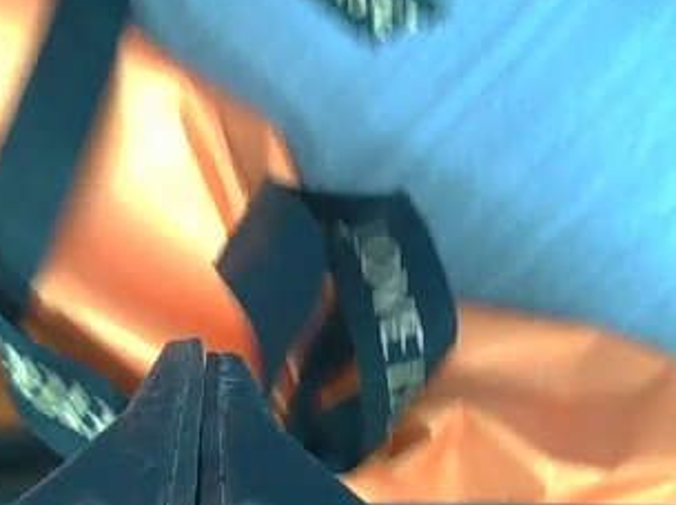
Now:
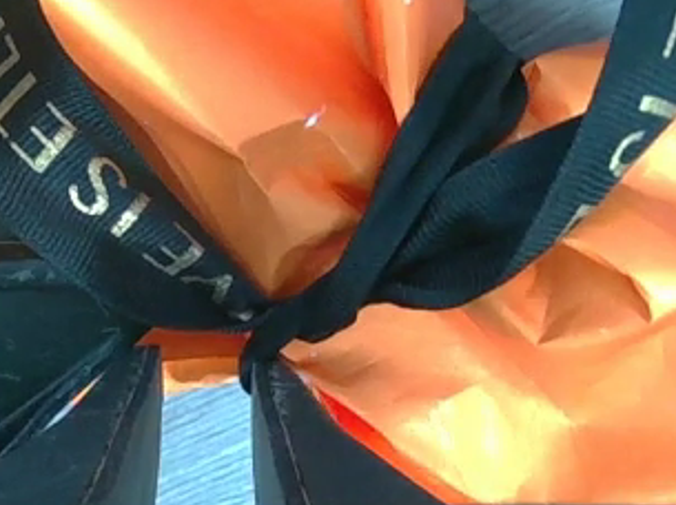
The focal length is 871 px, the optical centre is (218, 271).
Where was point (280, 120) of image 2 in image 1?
hidden
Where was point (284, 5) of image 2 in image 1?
[224, 306]
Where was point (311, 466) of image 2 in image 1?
on the gripper
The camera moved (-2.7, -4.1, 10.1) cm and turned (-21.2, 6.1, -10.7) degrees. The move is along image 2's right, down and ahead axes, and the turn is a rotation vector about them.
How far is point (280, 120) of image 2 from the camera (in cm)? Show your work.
In image 1: hidden, so can't triangulate
Depth by eye ≈ 12.7 cm
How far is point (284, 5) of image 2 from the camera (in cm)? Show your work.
In image 1: (224, 306)
Lens distortion: small
With the camera's turn undone = (224, 306) rotated by (21.2, -6.1, 10.7) degrees = (153, -35)
Parallax in x = 153 − 284 = -131 px
Pixels from centre = 153 − 218 = -65 px
Depth = (focal length × move right − pixels from centre × move ahead) / parallax = (871 × (-2.7) − (-65) × 10.1) / (-131) = (-2351.7 − (-656.5)) / (-131) = -1695.2 / (-131) = 12.9 cm
